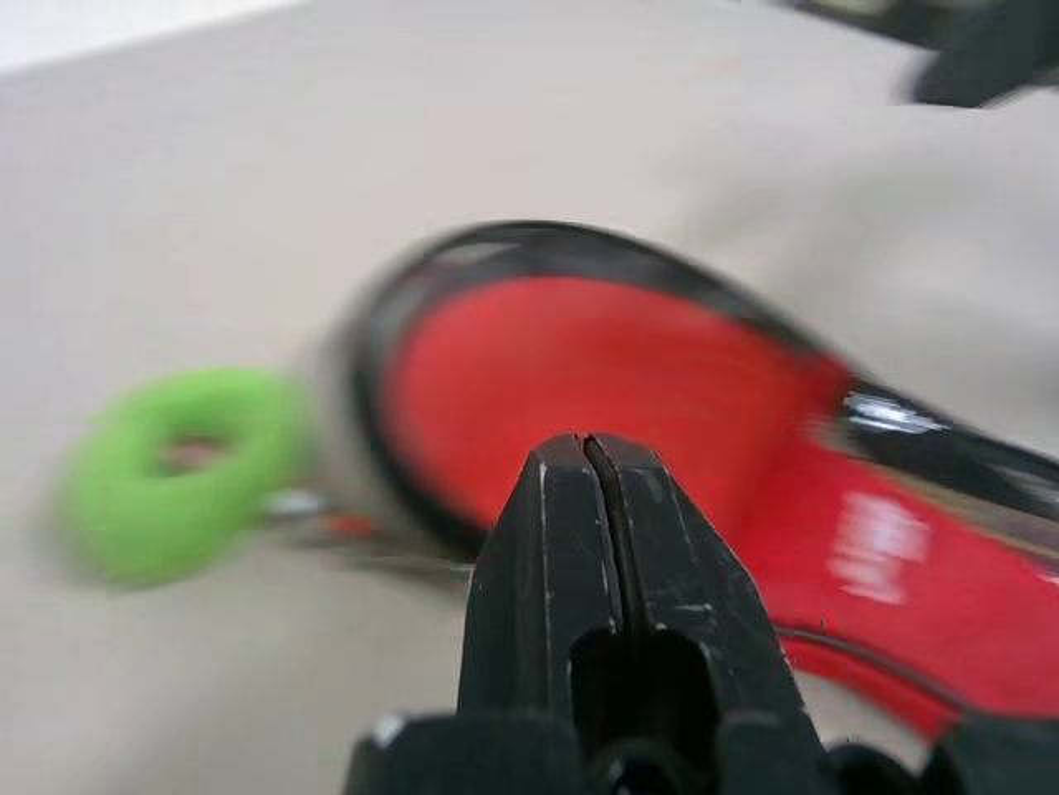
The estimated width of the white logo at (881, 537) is 2.3 centimeters.
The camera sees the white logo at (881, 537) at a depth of 18.1 centimeters.
